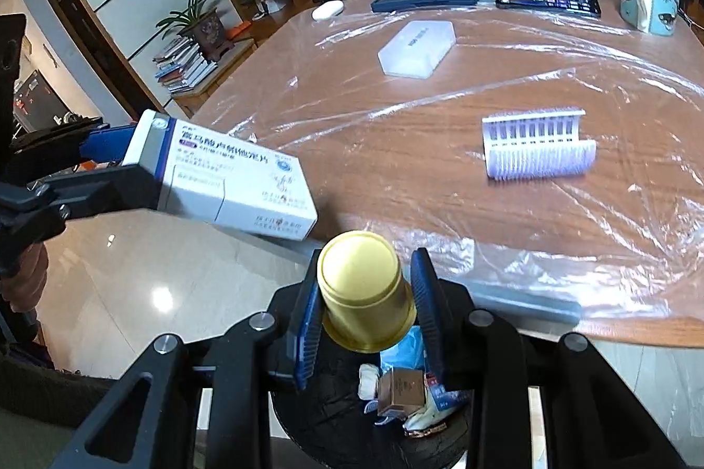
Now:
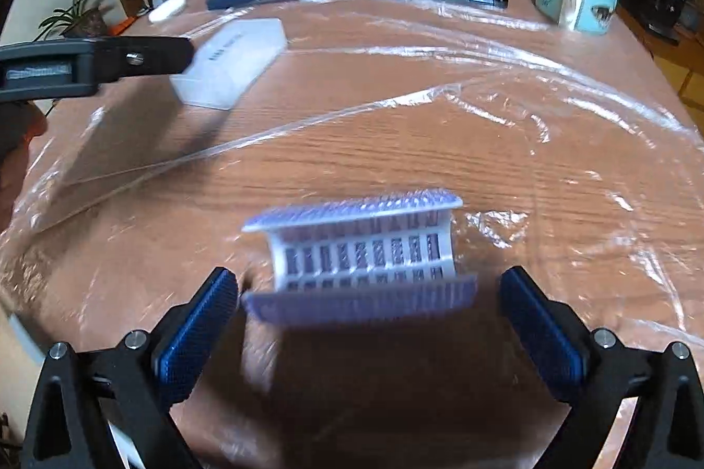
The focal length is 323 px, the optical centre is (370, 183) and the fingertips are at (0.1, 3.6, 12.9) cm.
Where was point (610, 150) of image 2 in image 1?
[670, 110]
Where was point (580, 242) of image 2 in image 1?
[650, 155]
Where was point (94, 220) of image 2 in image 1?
[327, 144]
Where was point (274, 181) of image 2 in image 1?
[471, 117]
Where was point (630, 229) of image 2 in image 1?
[681, 153]
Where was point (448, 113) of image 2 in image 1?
[569, 85]
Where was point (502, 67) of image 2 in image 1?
[600, 59]
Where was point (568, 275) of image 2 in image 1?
[643, 170]
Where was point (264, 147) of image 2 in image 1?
[461, 100]
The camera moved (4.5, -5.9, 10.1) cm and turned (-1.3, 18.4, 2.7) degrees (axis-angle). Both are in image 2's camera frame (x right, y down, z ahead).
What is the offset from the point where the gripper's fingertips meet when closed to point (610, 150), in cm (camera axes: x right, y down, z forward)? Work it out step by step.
Match in image 1: (670, 110)
Lens distortion: too large to triangulate
Estimated depth ~ 14.5 cm
Right of the camera ~ 13.7 cm
Down from the camera ~ -1.9 cm
Offset = (right, down, depth) - fingertips = (13.7, -1.9, 14.5) - (0.1, 3.6, 12.9) = (13.6, -5.5, 1.6) cm
Between the fingers? no
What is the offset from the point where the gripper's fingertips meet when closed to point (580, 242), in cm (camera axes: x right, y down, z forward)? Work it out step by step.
Match in image 1: (650, 155)
Lens distortion: too large to triangulate
Estimated depth ~ 11.8 cm
Right of the camera ~ 9.2 cm
Down from the camera ~ 2.6 cm
Offset = (right, down, depth) - fingertips = (9.2, 2.6, 11.8) - (0.1, 3.6, 12.9) = (9.1, -1.0, -1.1) cm
Between the fingers? no
